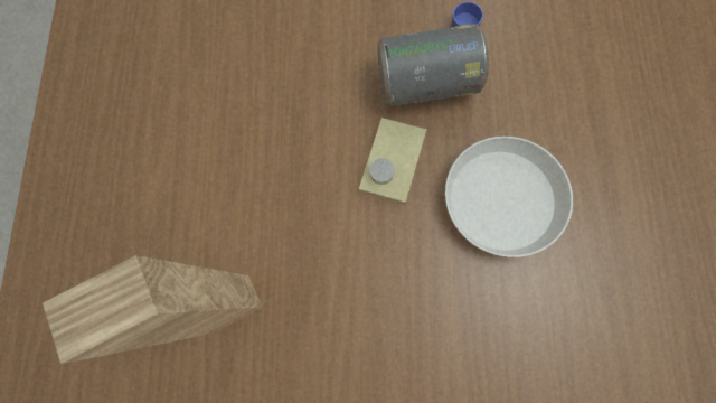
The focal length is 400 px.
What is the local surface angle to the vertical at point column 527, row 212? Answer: 90 deg.
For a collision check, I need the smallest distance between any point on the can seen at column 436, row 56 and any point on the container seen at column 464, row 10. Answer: 0.020m.
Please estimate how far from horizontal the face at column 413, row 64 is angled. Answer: 24 deg.
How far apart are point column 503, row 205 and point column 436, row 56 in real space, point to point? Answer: 0.176m.
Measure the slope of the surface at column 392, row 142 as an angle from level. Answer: 0 deg.
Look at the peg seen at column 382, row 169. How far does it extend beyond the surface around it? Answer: 0.012m.
